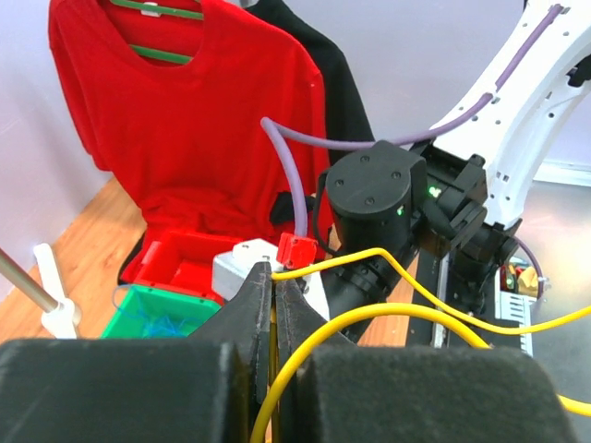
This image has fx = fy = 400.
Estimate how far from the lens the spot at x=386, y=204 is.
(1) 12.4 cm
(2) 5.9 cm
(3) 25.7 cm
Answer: (3)
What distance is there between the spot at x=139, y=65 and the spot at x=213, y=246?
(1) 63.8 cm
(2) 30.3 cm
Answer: (2)
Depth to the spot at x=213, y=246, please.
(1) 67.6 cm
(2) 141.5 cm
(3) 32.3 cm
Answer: (1)
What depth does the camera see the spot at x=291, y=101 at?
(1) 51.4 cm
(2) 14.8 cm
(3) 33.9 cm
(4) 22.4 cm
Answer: (1)
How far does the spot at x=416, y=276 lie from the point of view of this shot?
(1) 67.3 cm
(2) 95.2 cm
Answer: (1)
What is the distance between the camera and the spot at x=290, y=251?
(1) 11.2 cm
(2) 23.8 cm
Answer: (2)
